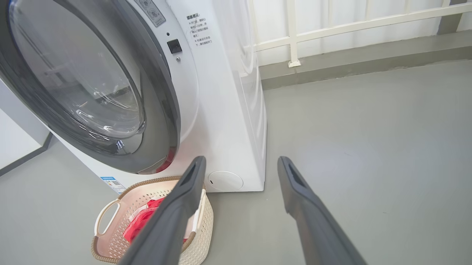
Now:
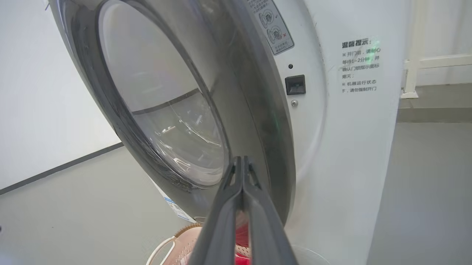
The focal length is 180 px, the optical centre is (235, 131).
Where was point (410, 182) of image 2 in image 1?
[295, 122]
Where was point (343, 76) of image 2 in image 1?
[194, 36]
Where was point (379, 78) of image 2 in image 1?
[211, 35]
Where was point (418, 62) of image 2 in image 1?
[296, 38]
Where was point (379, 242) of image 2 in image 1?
[276, 162]
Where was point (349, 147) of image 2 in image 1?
[212, 80]
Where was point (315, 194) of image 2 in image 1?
[208, 120]
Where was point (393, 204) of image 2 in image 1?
[285, 138]
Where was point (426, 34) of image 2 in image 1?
[298, 15]
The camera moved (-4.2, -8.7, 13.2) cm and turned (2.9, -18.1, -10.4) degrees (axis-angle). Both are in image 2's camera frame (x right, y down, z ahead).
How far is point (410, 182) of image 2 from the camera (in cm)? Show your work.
In image 1: (295, 122)
Lens distortion: too large to triangulate
Depth by eye ≈ 51.9 cm
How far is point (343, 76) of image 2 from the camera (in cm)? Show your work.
In image 1: (194, 36)
Lens distortion: small
With the camera's turn undone = (194, 36) rotated by (-2.9, 18.1, 10.4) degrees = (268, 47)
Parallax in x = 268 − 343 = -75 px
Pixels from centre = 268 − 235 = 33 px
Depth = (focal length × move right − pixels from centre × move ahead) ÷ parallax = (180 × (-4.2) − 33 × 13.2) ÷ (-75) = (-756 − 435.6) ÷ (-75) = -1191.6 ÷ (-75) = 15.9 cm
